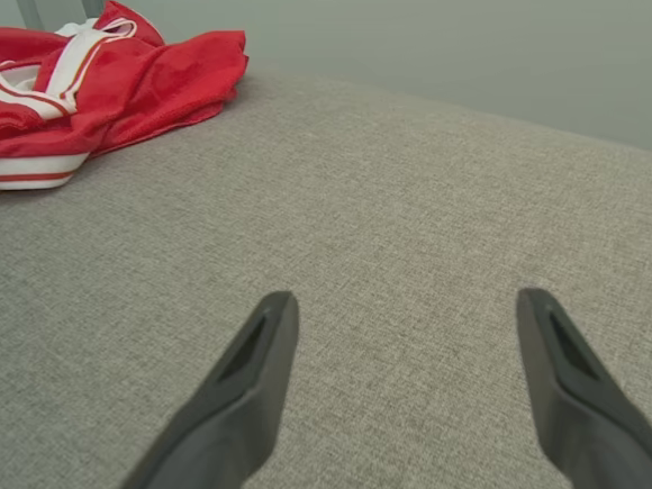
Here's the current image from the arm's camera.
Query: Ranking the garment at x=48, y=96 and point x=432, y=85 by distance from the camera, which comes out farther?
[A] the garment at x=48, y=96 [B] point x=432, y=85
Result: B
Query: Could you estimate how far point x=51, y=251 is from the camera?
[A] 43.8 cm [B] 25.8 cm
Result: B
Query: Distance of point x=603, y=243 relative to point x=51, y=251?
[A] 50.0 cm [B] 24.5 cm
Result: B
Query: please estimate depth for point x=395, y=129
[A] 34.0 cm [B] 22.9 cm
Result: A
Query: Point x=603, y=243 — depth?
[A] 6.5 cm [B] 15.2 cm [C] 23.3 cm [D] 9.9 cm
Result: C
Query: Of point x=646, y=454 and point x=351, y=129, which lies nearer to the camera?
[A] point x=646, y=454 [B] point x=351, y=129
Result: A
Query: Estimate how far from the lens point x=37, y=66 is.
[A] 74.5 cm [B] 36.0 cm
Result: B
Query: Distance between point x=395, y=129 and the garment at x=48, y=96 please
[A] 31.1 cm [B] 19.6 cm
Result: B
